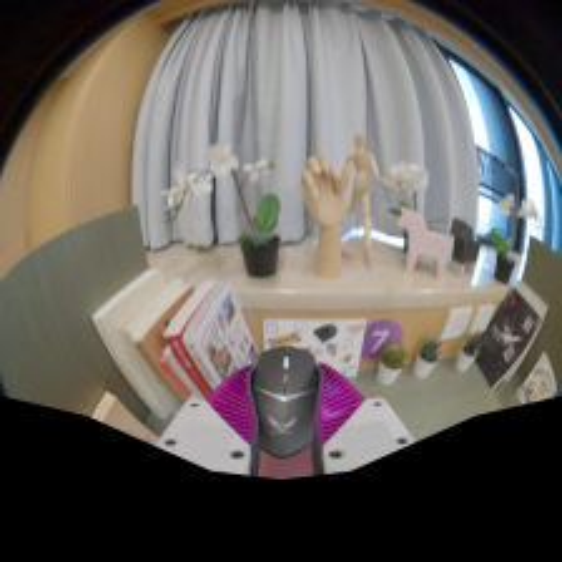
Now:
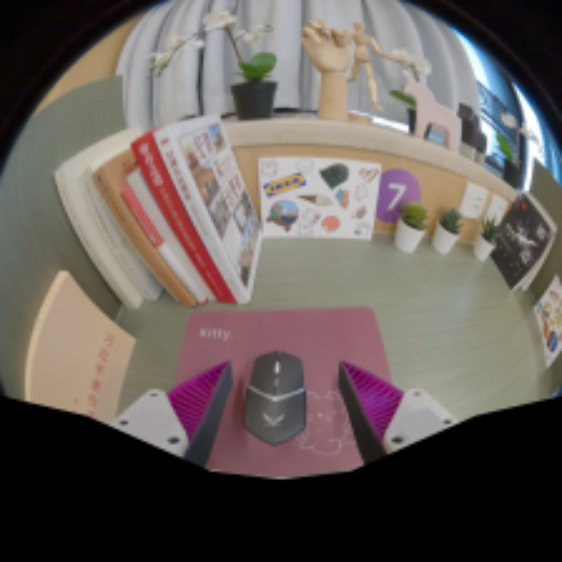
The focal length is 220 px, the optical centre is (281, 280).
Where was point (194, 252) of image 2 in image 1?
hidden
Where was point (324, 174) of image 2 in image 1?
[317, 332]
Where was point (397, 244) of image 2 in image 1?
[379, 378]
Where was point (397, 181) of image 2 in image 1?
[381, 329]
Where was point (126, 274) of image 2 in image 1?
[158, 398]
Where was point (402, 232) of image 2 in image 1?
[383, 370]
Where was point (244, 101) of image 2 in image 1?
[252, 263]
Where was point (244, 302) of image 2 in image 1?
hidden
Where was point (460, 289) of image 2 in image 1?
[430, 409]
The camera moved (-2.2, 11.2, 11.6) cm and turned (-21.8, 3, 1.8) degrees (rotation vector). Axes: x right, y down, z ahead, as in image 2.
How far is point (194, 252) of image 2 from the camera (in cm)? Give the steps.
Same point in image 1: hidden, so can't triangulate
Depth by eye ≈ 24.3 cm
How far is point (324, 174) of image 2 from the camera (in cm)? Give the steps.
Same point in image 1: (317, 332)
Lens distortion: too large to triangulate
Depth by eye ≈ 33.6 cm
